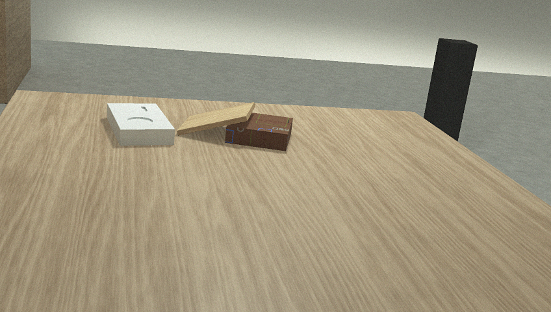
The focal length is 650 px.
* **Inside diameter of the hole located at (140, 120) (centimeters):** 4
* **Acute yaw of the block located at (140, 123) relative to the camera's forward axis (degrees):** 23
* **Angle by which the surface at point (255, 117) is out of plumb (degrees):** 90
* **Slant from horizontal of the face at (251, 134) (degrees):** 90
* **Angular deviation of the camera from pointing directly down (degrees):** 71
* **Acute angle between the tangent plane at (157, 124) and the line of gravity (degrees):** 90
